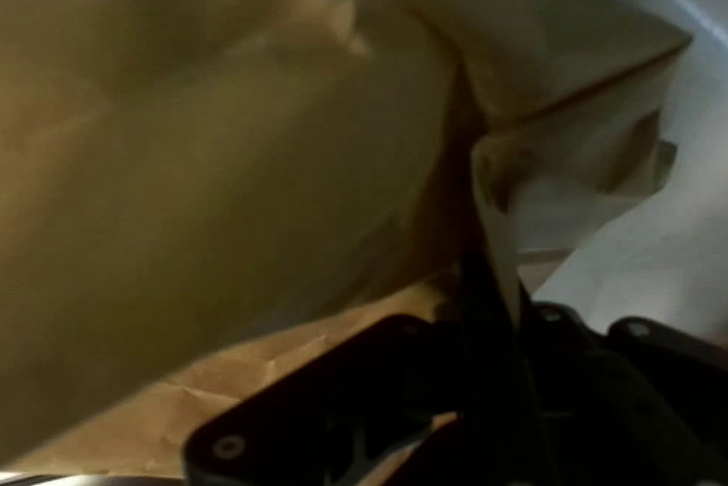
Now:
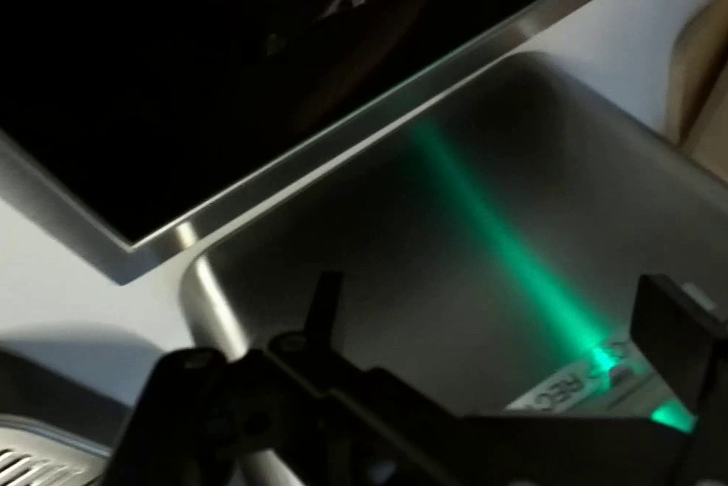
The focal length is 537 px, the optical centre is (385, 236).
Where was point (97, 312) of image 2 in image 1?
out of view
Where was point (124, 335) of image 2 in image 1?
out of view
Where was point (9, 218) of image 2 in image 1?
out of view
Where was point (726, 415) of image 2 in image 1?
on the gripper
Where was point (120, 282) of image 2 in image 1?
out of view
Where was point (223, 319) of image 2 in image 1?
out of view
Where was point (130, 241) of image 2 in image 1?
out of view
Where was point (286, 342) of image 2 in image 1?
on the gripper
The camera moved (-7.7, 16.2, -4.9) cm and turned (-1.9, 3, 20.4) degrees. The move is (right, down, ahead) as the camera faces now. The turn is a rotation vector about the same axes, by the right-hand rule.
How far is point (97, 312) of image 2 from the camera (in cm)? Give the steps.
In image 1: out of view, so can't triangulate
Depth by eye ≈ 26.5 cm
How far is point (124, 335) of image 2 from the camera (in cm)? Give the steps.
In image 1: out of view, so can't triangulate
Depth by eye ≈ 28.5 cm
